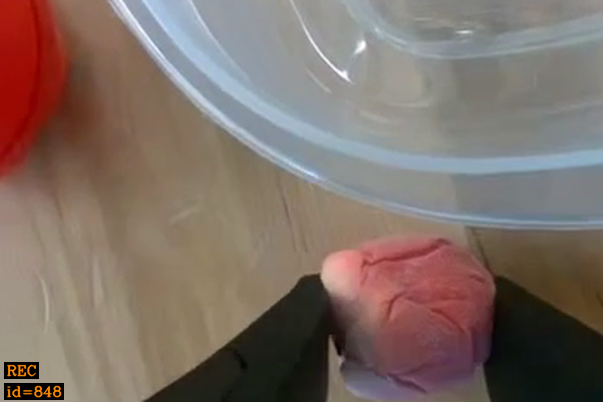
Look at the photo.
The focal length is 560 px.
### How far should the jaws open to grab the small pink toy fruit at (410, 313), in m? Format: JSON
{"estimate_m": 0.027}

